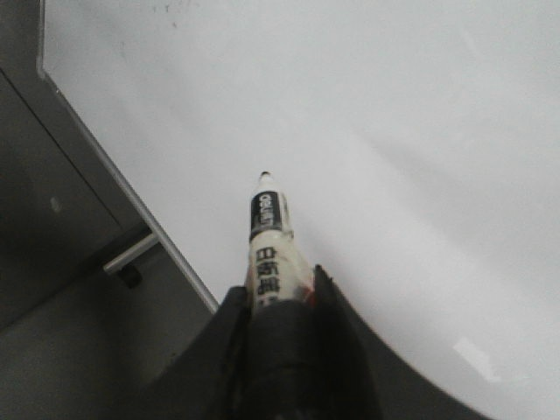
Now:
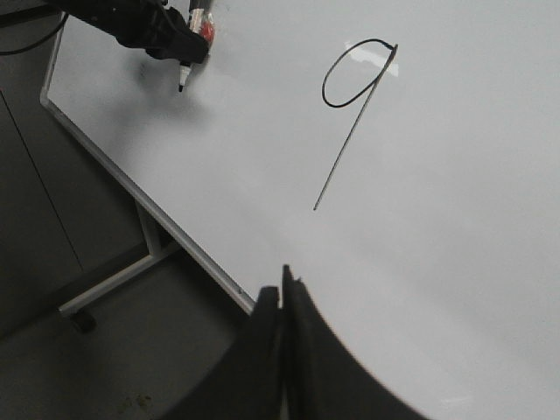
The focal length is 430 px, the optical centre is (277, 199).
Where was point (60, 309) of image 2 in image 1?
[105, 267]
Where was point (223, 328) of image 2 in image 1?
hidden
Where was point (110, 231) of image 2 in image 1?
hidden
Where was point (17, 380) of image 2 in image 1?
[71, 333]
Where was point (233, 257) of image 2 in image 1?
hidden
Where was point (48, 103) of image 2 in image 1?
[45, 77]
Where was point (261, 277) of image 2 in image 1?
hidden
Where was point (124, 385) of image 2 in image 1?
[170, 340]
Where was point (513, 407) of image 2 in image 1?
out of view
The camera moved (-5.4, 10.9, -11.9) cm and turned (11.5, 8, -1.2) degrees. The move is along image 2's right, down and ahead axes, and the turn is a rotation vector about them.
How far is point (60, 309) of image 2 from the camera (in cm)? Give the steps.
Match in image 1: (105, 267)
Lens distortion: small
With the camera's turn undone = (105, 267) rotated by (-11.5, -8, 1.2) degrees = (16, 364)
Disparity in y = 364 - 309 = 55 px
Pixels from centre = 364 - 199 = 165 px
Depth = (focal length · move down - pixels from centre · move ahead) / disparity = (430 · 10.9 - 165 · (-11.9)) / 55 = (4687 - (-1963.5)) / 55 = 6650.5 / 55 = 120.9 cm
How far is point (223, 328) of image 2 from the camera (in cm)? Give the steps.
Match in image 1: hidden, so can't triangulate
Depth by eye ≈ 128.3 cm
